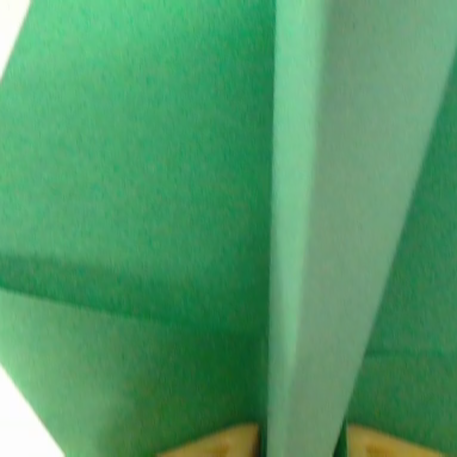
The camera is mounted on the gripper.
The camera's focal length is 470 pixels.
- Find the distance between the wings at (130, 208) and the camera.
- 7.4 centimetres.
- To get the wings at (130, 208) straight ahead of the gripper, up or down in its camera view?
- Up.
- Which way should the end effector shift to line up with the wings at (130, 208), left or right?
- Left.
